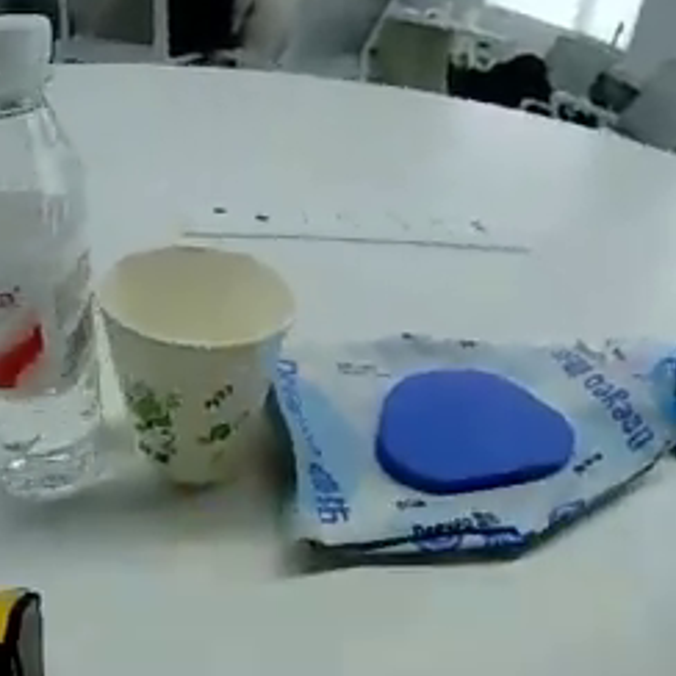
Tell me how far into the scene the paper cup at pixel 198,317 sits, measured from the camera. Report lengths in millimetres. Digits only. 226
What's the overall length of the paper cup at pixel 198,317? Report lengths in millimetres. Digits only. 86
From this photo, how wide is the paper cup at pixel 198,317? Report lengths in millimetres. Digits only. 62
